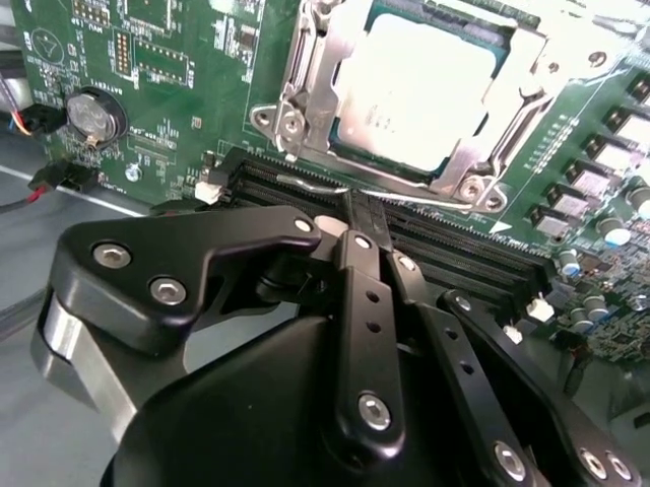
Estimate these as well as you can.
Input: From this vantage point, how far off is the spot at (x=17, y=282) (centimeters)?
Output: 15.1
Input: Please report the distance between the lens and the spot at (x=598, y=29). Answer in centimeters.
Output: 11.2
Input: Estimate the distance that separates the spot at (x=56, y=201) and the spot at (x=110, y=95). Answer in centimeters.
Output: 5.9
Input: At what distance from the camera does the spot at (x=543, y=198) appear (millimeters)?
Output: 150
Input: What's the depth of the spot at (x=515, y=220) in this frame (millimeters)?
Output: 159
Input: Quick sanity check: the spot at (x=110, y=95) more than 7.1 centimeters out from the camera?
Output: Yep.
